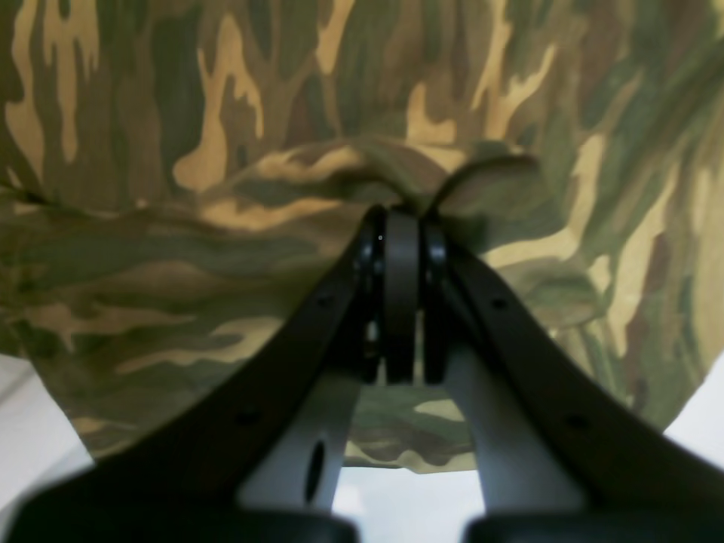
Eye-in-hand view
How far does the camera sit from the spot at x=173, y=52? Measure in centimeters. The camera is 14.1 cm from the spot at x=173, y=52.
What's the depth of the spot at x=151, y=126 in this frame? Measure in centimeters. It's roughly 14.9 cm from the lens.
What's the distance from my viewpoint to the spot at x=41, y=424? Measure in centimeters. It's 20.6 cm away.
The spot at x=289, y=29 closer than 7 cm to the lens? No.
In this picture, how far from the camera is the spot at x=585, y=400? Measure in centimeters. It's 5.8 cm away.
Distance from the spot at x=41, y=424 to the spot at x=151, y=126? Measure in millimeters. Around 152 mm, point to point.
